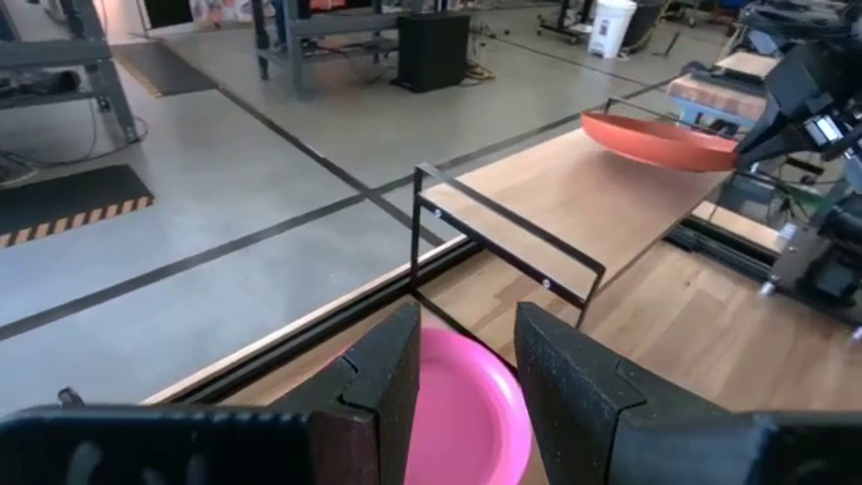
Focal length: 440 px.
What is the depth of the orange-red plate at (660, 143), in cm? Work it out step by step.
True span: about 16.6 cm
Opposite edges: (584, 127), (735, 160)
Apparent span = sqrt((735 - 584)^2 + (160 - 127)^2) = 155 px
Depth = focal length * true span / apparent span = 440 * 16.6 / 155 = 47.1 cm
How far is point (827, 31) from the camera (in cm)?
36.2
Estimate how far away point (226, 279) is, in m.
1.75
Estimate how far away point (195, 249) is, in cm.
188.4
